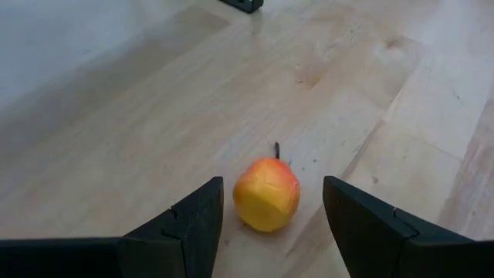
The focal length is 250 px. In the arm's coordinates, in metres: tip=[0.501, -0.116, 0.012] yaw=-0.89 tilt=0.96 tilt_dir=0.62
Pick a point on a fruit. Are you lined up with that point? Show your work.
Fruit: pixel (266, 189)
Where the gripper would land, going straight down: (271, 185)
Offset right in the picture: about -0.004 m
Offset up in the picture: about -0.006 m
Picture right, in the arm's axes = (cos(yaw), sin(yaw)) = (cos(-0.89), sin(-0.89)) = (0.629, -0.777)
Picture up, in the arm's axes = (-sin(yaw), cos(yaw)) = (0.777, 0.629)
Move = offset right * picture right + offset up * picture up = -0.004 * (0.629, -0.777) + (-0.006) * (0.777, 0.629) = (-0.007, -0.001) m
New position = tip + move = (0.501, -0.116) + (-0.007, -0.001) = (0.494, -0.117) m
Length of the move = sqrt((-0.007)^2 + (-0.001)^2) = 0.007 m
Lined up (within 0.02 m)? 0.007 < 0.02, so yes
